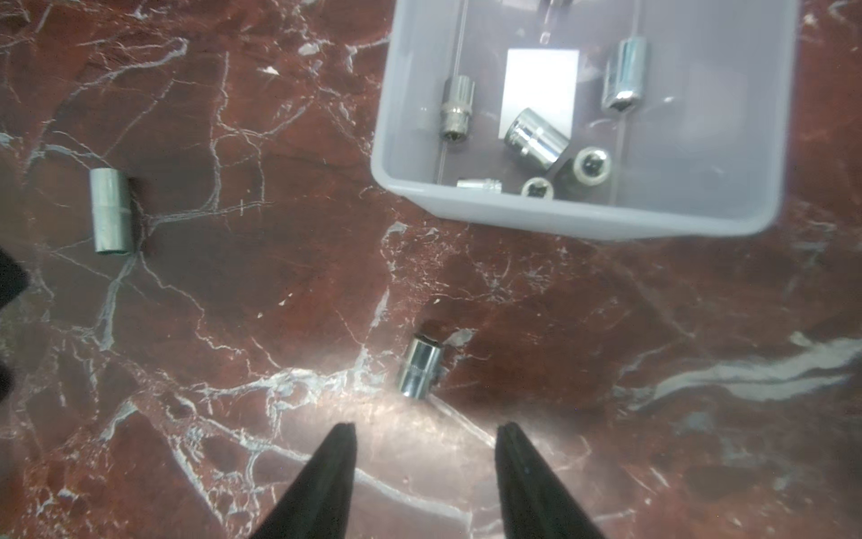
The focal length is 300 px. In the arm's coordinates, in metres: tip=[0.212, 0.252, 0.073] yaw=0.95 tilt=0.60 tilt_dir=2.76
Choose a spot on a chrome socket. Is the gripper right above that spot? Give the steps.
Chrome socket: at (420, 368)
Spot straight below the gripper: (443, 386)
Offset right in the image ≈ -0.009 m
Offset up in the image ≈ 0.011 m
Image right, in the arm's axes = (cos(yaw), sin(yaw)) = (cos(0.95), sin(0.95)) = (0.582, 0.813)
Image up, in the arm's axes = (-sin(yaw), cos(yaw)) = (-0.813, 0.582)
Move = offset right × image right + offset up × image up = -0.009 × (0.582, 0.813) + 0.011 × (-0.813, 0.582) = (-0.014, -0.001) m
Target = tip + move = (0.212, 0.252) + (-0.014, -0.001) = (0.198, 0.251) m
Length of the move = √((-0.014)² + (-0.001)²) = 0.014 m
Lined up (within 0.02 m)? 0.014 < 0.02, so yes
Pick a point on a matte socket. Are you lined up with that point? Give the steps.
Matte socket: at (110, 217)
Spot straight below the gripper: (443, 386)
Offset right in the image ≈ -0.197 m
Offset up in the image ≈ 0.084 m
Image right, in the arm's axes = (cos(yaw), sin(yaw)) = (cos(0.95), sin(0.95)) = (0.582, 0.813)
Image up, in the arm's axes = (-sin(yaw), cos(yaw)) = (-0.813, 0.582)
Move = offset right × image right + offset up × image up = -0.197 × (0.582, 0.813) + 0.084 × (-0.813, 0.582) = (-0.183, -0.111) m
Target = tip + move = (0.212, 0.252) + (-0.183, -0.111) = (0.029, 0.141) m
Length of the move = √((-0.183)² + (-0.111)²) = 0.214 m
Lined up (within 0.02 m)? 0.214 ≥ 0.02, so no
